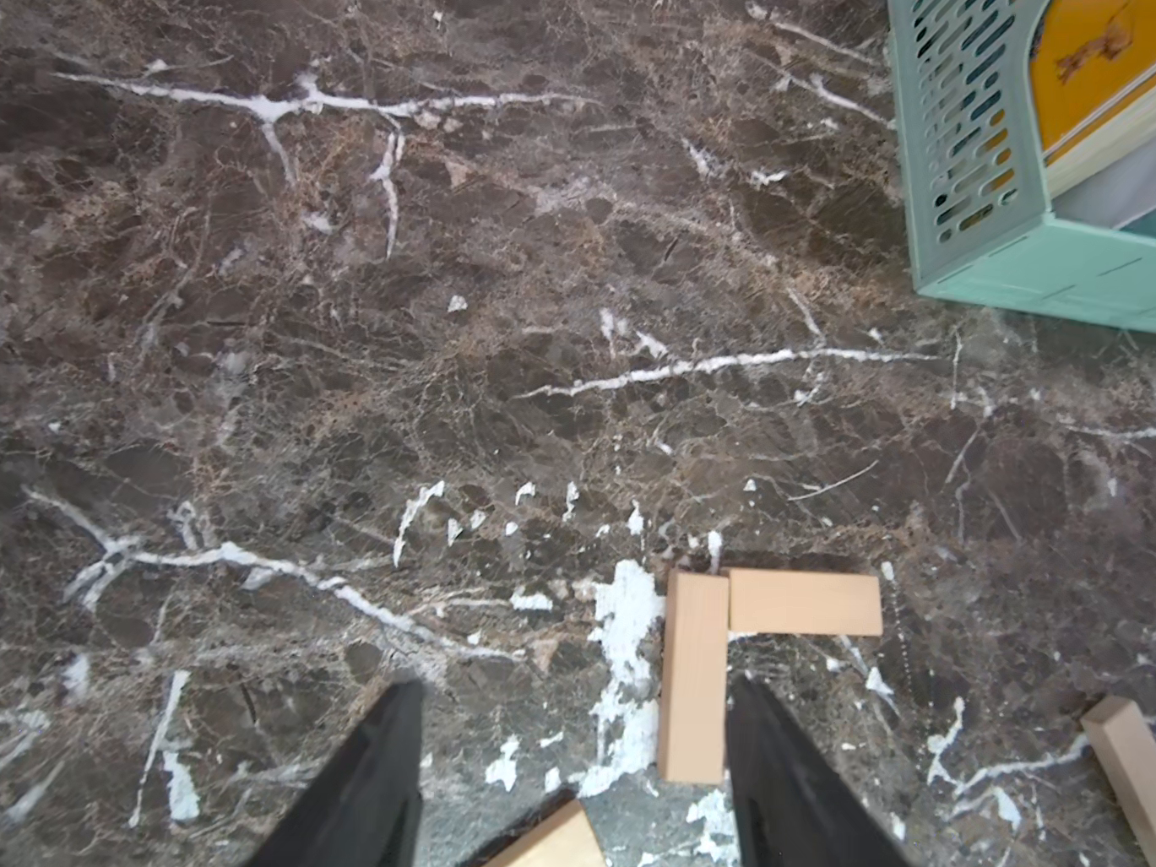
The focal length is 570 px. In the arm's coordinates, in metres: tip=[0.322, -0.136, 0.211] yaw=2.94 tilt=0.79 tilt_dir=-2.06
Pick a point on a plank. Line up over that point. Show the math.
Plank: at (778, 602)
Going straight down, the gripper lands at: (468, 616)
Offset right in the picture ≈ 0.155 m
Offset up in the picture ≈ 0.005 m
Picture right, in the arm's axes = (cos(yaw), sin(yaw)) = (cos(2.94), sin(2.94)) = (-0.980, 0.200)
Picture up, in the arm's axes = (-sin(yaw), cos(yaw)) = (-0.200, -0.980)
Move = offset right × picture right + offset up × picture up = 0.155 × (-0.980, 0.200) + 0.005 × (-0.200, -0.980) = (-0.153, 0.026) m
Target = tip + move = (0.322, -0.136) + (-0.153, 0.026) = (0.169, -0.110) m
Length of the move = √((-0.153)² + 0.026²) = 0.155 m
Lined up already (within 0.02 m)? 0.155 ≥ 0.02, so no
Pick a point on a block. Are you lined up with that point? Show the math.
Block: at (700, 595)
Going straight down, the gripper lands at: (468, 616)
Offset right in the picture ≈ 0.113 m
Offset up in the picture ≈ 0.009 m
Picture right, in the arm's axes = (cos(yaw), sin(yaw)) = (cos(2.94), sin(2.94)) = (-0.980, 0.200)
Picture up, in the arm's axes = (-sin(yaw), cos(yaw)) = (-0.200, -0.980)
Move = offset right × picture right + offset up × picture up = 0.113 × (-0.980, 0.200) + 0.009 × (-0.200, -0.980) = (-0.113, 0.014) m
Target = tip + move = (0.322, -0.136) + (-0.113, 0.014) = (0.209, -0.122) m
Length of the move = √((-0.113)² + 0.014²) = 0.114 m
Lined up (within 0.02 m)? 0.114 ≥ 0.02, so no
